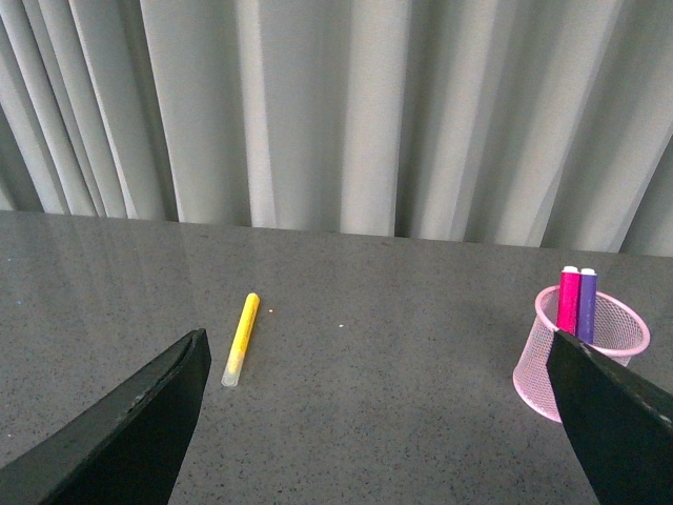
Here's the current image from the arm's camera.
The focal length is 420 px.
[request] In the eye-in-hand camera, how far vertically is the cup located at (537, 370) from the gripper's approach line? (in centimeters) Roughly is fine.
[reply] 21 cm down
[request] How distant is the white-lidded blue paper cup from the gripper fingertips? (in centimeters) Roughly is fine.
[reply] not in the image
